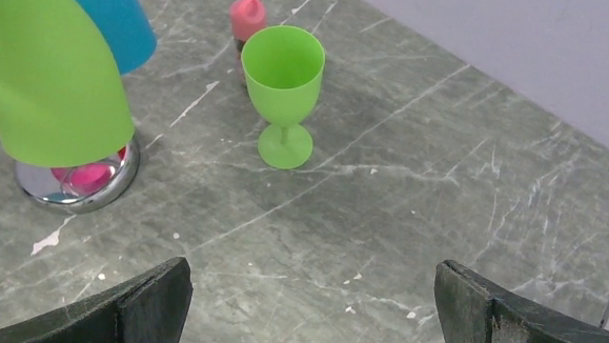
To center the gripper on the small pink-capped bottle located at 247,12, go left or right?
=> The answer is left.
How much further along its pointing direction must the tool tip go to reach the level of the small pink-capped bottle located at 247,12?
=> 0.41 m in the pointing direction.
